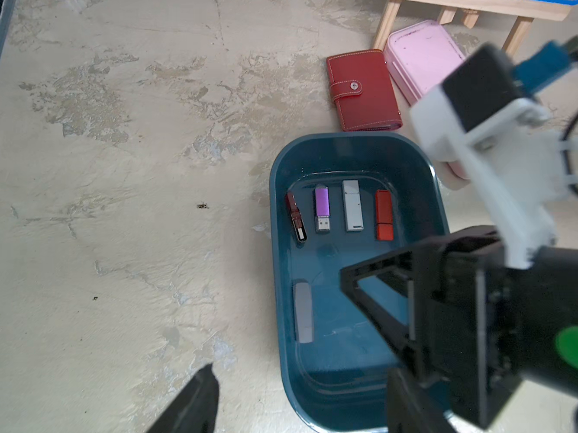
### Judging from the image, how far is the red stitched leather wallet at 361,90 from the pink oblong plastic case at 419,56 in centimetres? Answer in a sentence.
The Euclidean distance from the red stitched leather wallet at 361,90 to the pink oblong plastic case at 419,56 measures 8.4 centimetres.

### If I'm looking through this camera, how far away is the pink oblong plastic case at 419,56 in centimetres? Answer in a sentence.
Relative to the camera, the pink oblong plastic case at 419,56 sits at a depth of 35.6 centimetres.

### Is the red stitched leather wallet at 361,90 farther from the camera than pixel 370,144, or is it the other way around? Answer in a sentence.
Of the red stitched leather wallet at 361,90 and pixel 370,144, the more remote from the camera is the red stitched leather wallet at 361,90.

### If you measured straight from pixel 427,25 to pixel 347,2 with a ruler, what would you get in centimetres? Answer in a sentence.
Pixel 427,25 and pixel 347,2 are 12.1 centimetres apart.

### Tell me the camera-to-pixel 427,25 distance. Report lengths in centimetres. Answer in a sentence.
The camera is separated from pixel 427,25 by 36.8 centimetres.

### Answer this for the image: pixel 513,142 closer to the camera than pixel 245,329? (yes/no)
yes

